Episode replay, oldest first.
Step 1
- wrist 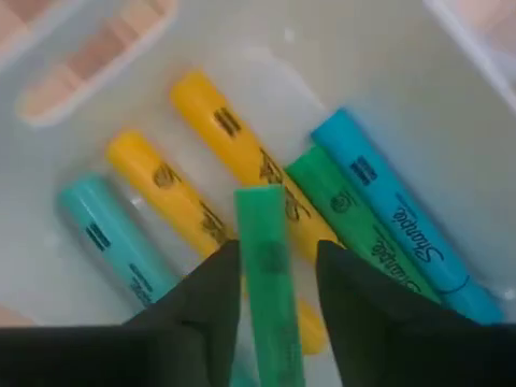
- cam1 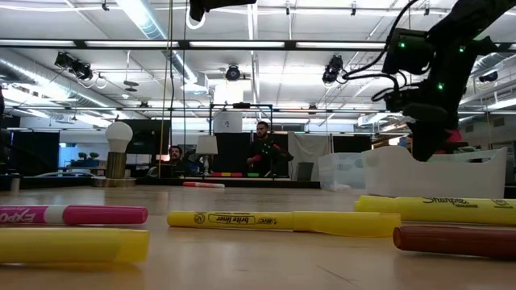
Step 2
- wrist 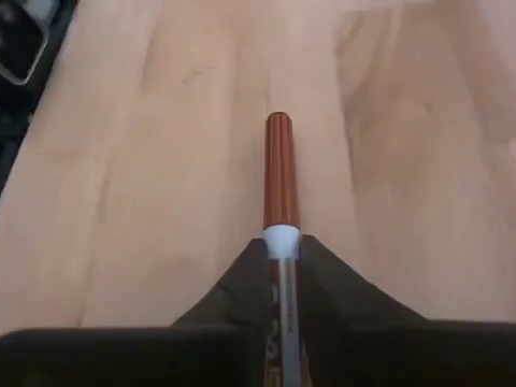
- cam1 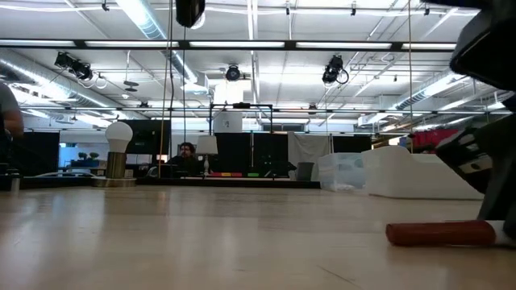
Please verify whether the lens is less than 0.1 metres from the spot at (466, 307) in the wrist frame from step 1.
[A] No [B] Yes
A
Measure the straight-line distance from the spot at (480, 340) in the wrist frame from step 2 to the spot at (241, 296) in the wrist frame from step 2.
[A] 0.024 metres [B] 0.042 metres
B
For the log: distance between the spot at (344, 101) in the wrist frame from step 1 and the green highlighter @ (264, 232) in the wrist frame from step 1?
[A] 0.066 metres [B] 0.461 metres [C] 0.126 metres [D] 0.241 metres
A
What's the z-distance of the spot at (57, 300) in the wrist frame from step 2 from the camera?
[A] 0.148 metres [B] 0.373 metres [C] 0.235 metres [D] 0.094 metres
D
